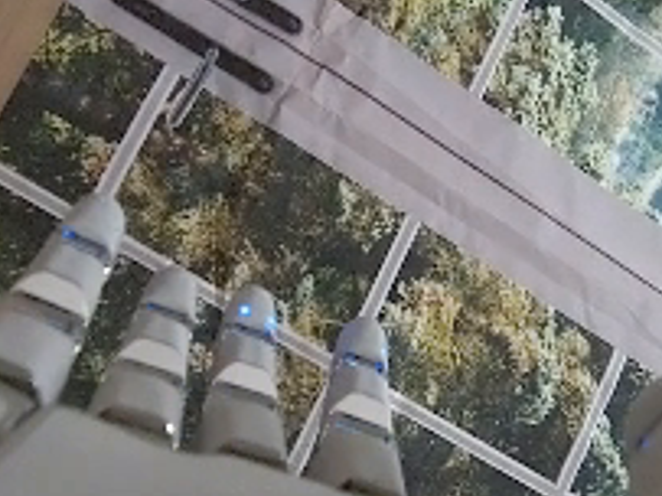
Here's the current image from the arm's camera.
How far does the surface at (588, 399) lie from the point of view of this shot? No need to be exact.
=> 557mm
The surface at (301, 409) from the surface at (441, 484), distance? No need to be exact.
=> 119mm
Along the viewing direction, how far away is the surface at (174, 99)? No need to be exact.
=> 514mm
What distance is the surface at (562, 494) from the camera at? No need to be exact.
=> 549mm
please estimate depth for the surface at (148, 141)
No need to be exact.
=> 508mm
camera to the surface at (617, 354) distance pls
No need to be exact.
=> 563mm
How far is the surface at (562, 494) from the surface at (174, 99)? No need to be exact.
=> 398mm
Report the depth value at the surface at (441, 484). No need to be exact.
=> 530mm
